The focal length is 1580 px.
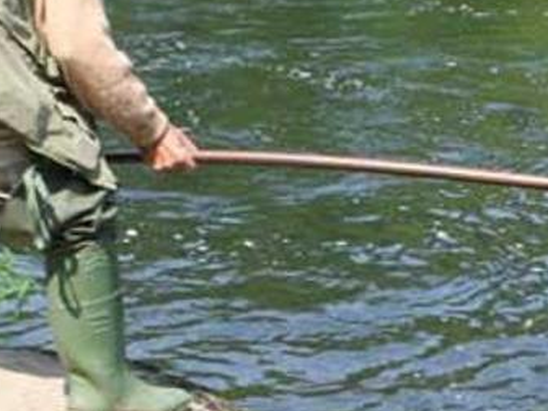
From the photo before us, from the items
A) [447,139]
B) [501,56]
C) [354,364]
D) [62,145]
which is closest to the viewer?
[62,145]

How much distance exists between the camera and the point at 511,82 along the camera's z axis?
12881mm

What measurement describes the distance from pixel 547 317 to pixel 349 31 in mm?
7165

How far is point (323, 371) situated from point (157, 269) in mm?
1677

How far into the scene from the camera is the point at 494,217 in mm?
9563

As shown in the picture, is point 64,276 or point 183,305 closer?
point 64,276

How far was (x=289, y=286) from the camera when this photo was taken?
858cm

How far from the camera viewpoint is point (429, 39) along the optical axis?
1447 cm

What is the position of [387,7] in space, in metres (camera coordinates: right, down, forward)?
(1.15, -2.02, 16.02)

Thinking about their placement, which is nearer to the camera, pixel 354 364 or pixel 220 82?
pixel 354 364

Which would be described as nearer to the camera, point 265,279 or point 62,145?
point 62,145

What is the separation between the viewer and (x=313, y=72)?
43.4ft

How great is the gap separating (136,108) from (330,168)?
84 cm

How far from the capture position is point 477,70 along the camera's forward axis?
13.3m

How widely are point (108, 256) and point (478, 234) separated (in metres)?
4.71

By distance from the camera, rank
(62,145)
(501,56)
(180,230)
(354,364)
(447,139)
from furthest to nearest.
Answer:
(501,56) > (447,139) > (180,230) > (354,364) > (62,145)

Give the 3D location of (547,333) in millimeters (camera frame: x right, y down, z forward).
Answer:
(1371, 646, 7859)

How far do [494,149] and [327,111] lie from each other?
1.57 m

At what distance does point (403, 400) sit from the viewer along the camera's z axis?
23.5 ft

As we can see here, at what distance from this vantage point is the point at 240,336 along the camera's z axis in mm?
7898

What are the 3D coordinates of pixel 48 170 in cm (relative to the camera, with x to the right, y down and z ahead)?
(-67, -10, 477)

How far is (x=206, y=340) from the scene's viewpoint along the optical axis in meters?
7.86

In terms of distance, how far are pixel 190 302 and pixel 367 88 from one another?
4707 millimetres
